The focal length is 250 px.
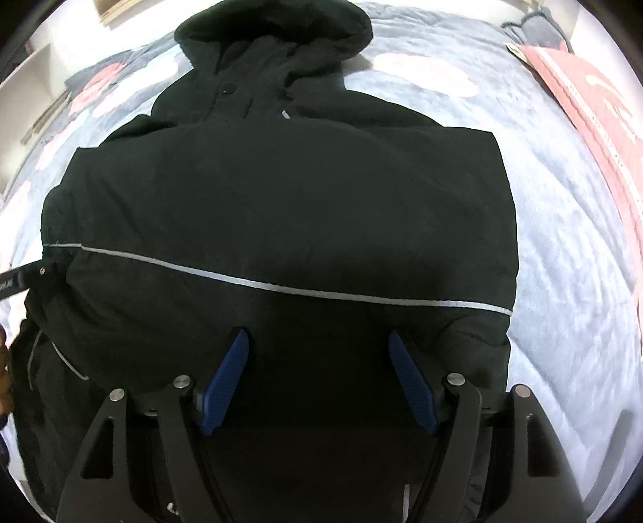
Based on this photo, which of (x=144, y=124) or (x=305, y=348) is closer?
(x=305, y=348)

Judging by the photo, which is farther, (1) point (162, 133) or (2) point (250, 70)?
(2) point (250, 70)

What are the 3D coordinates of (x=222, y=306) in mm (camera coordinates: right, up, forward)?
(-55, -22, 128)

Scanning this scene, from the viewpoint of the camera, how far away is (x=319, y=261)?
0.432ft

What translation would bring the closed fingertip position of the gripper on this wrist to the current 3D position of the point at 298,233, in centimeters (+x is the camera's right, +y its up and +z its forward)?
(-1.4, 5.5, 0.7)

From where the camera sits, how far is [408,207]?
0.445 ft

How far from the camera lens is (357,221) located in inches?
5.31

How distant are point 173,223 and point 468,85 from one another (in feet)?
1.29

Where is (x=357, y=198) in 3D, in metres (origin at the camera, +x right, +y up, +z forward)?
(0.021, 0.040, 0.139)

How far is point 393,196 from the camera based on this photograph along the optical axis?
0.14m

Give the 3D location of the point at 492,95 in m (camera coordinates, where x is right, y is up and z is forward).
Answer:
(0.246, 0.247, 0.224)

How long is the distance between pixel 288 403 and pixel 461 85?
400mm

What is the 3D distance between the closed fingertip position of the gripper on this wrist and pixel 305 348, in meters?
0.01

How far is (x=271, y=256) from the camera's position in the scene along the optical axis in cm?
13.4

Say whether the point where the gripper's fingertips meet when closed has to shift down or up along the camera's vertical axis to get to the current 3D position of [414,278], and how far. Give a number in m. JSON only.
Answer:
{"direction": "up", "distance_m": 0.030}

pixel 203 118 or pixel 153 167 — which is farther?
pixel 203 118

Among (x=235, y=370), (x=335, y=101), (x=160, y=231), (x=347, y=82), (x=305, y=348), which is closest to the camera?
(x=235, y=370)

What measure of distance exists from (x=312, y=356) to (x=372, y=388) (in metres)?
0.04

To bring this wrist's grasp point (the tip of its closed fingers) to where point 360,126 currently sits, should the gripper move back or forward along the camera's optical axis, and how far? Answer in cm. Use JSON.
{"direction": "forward", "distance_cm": 4.6}

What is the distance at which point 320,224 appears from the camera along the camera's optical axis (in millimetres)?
136

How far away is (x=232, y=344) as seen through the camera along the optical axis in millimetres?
100

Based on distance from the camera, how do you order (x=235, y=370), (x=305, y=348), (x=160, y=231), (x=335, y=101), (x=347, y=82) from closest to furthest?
(x=235, y=370) → (x=305, y=348) → (x=160, y=231) → (x=335, y=101) → (x=347, y=82)

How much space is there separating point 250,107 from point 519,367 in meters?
0.30

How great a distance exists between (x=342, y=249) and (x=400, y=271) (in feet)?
0.11

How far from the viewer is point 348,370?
0.11m

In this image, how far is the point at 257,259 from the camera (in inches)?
5.28

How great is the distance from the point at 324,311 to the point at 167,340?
0.10 m
